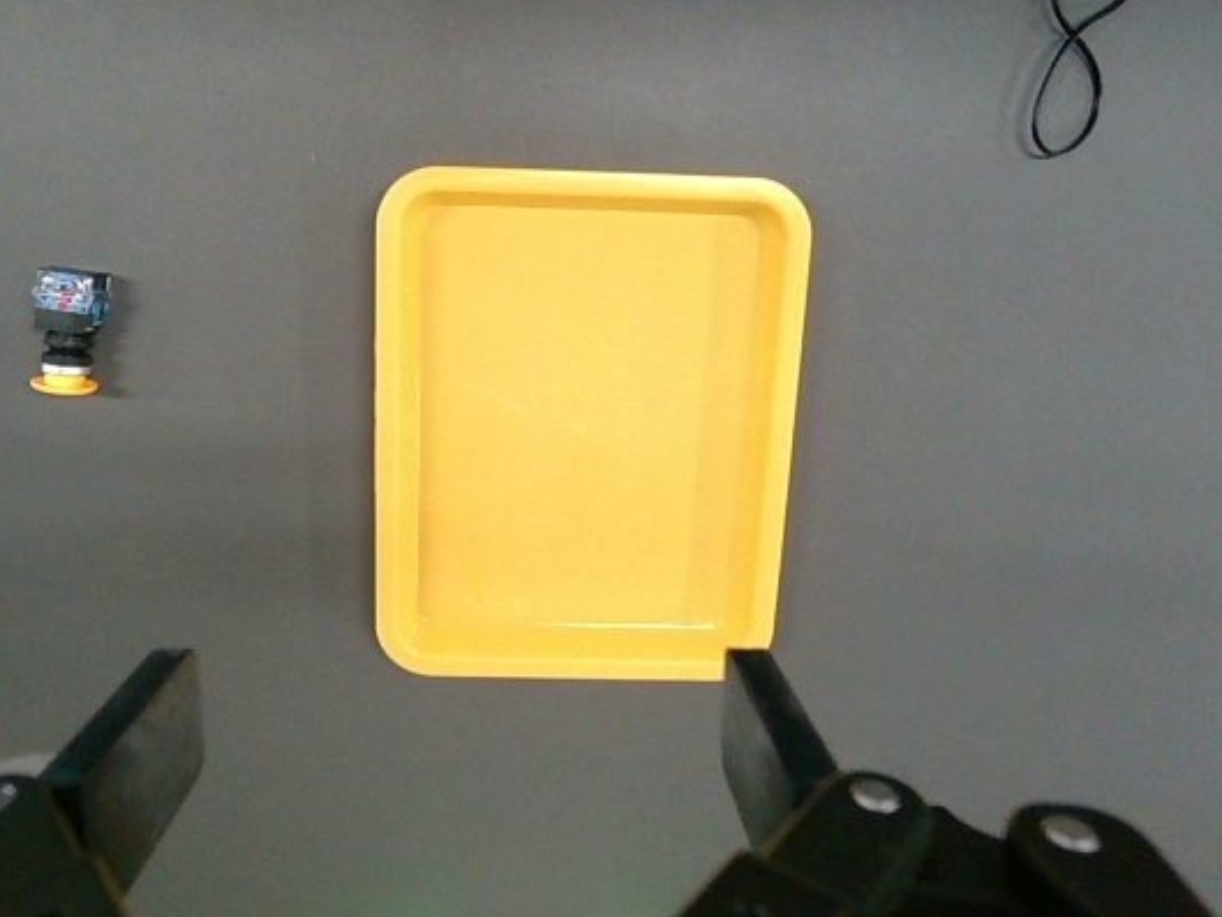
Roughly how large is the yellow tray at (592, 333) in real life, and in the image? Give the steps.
Actual span: about 33.2 cm
Opposite edges: (576, 676), (595, 173)
Span in pixels = sqrt((595 - 576)^2 + (676 - 173)^2) = 503 px
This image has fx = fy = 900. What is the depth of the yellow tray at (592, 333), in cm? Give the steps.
Distance = focal length * actual span / span in pixels = 900 * 33.2 / 503 = 59.4 cm
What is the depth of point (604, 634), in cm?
61.9
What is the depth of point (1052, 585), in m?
0.62
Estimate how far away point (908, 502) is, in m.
0.61
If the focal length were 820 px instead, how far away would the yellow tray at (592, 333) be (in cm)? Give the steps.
Distance = focal length * actual span / span in pixels = 820 * 33.2 / 503 = 54.1 cm
